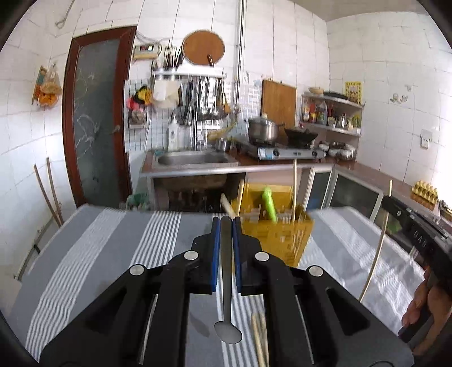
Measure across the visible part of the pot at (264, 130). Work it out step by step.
Physical span ~ 23.0 cm
Opposite edges: (248, 127), (279, 128)
Apparent span = sqrt((279 - 248)**2 + (128 - 127)**2) = 31 px
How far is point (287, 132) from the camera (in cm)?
141.3
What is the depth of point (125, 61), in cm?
98.2
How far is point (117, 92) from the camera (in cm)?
106.6
